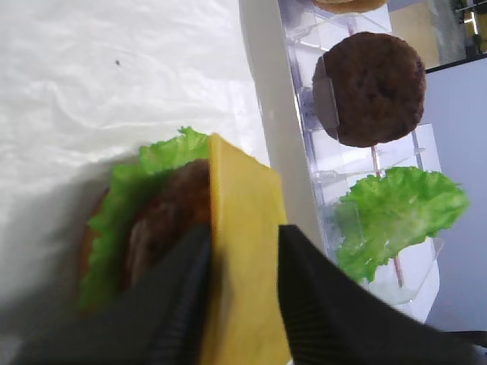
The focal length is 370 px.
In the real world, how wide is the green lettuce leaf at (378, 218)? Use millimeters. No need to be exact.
69
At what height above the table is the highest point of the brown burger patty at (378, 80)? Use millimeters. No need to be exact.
83
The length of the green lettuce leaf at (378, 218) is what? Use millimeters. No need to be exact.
103
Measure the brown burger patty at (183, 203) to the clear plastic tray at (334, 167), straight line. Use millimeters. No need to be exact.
200
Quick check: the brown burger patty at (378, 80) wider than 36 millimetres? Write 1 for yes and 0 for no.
1
